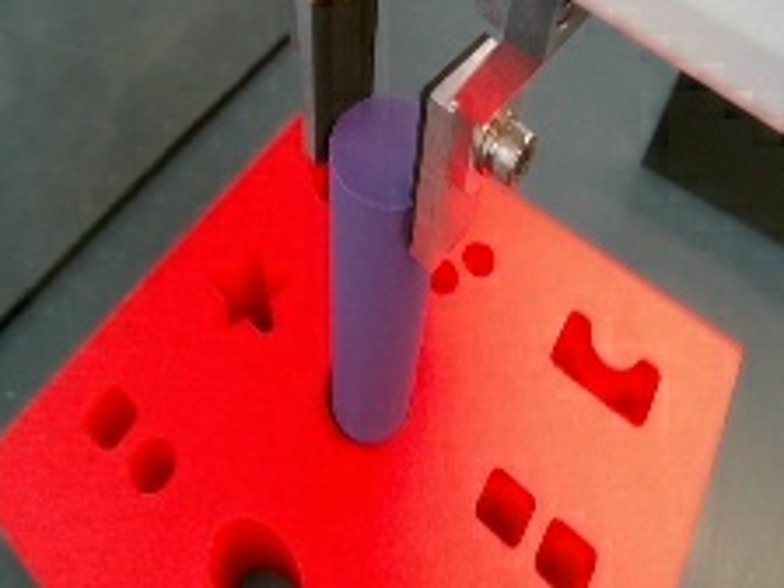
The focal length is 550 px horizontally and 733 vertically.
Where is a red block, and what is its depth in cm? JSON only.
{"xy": [516, 554], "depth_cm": 19.6}
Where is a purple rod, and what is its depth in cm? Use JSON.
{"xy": [379, 292], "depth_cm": 16.2}
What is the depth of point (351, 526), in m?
0.20
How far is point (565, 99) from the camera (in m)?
0.39
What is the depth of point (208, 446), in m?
0.21
